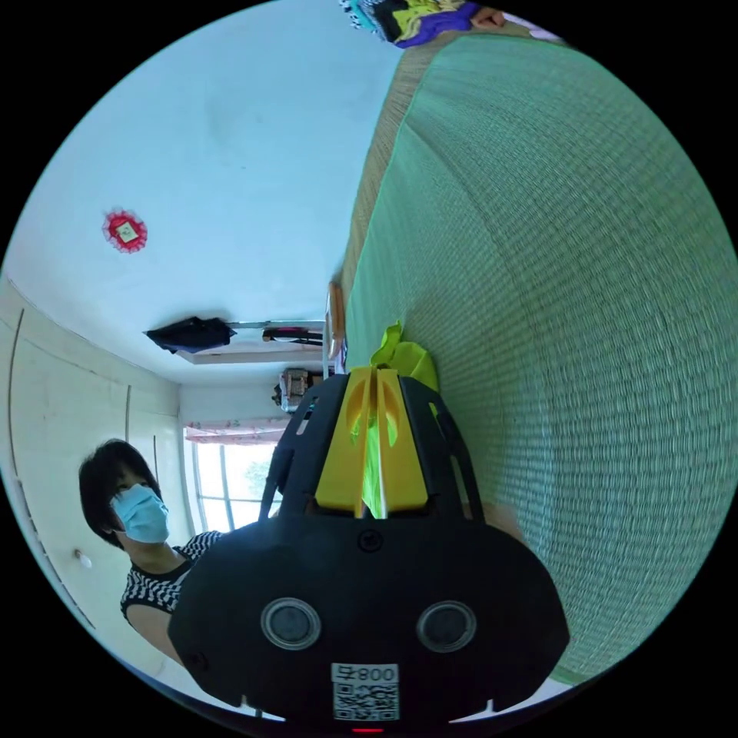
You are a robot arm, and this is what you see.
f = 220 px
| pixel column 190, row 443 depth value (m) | 4.15 |
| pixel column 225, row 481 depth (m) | 4.28 |
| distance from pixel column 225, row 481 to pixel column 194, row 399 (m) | 2.16 |
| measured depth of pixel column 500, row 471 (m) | 0.22 |
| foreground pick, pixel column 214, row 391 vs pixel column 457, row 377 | pixel column 457, row 377 |
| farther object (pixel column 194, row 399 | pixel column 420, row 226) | pixel column 194, row 399 |
